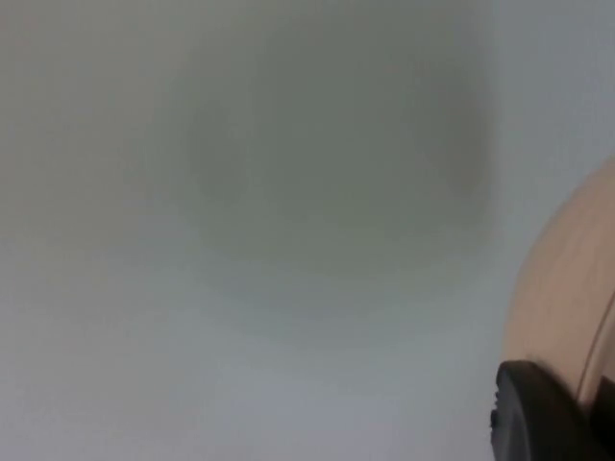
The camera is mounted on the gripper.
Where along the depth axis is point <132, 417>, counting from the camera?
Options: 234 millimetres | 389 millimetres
234 millimetres
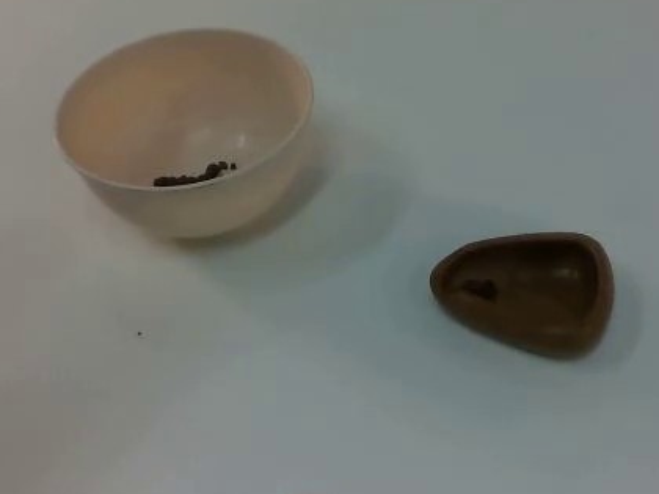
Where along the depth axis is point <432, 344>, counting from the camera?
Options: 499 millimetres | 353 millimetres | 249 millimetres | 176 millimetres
499 millimetres
